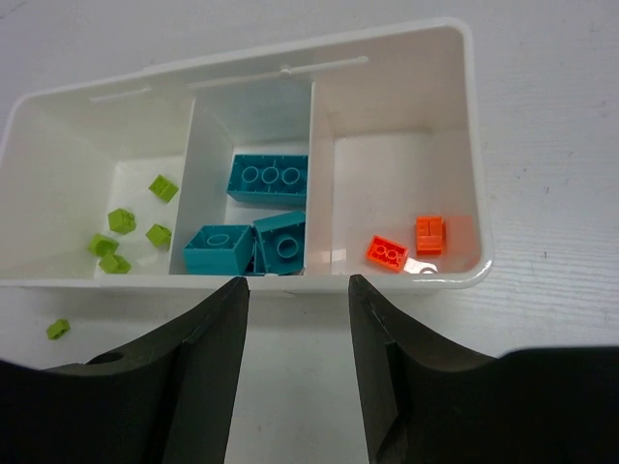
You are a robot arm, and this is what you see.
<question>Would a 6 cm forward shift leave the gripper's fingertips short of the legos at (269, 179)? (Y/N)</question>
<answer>Y</answer>
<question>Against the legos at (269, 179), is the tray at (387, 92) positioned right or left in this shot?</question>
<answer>Right</answer>
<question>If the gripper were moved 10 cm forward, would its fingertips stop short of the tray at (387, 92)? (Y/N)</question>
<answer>Y</answer>
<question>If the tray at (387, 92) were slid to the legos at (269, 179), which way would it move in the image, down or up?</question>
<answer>Down</answer>
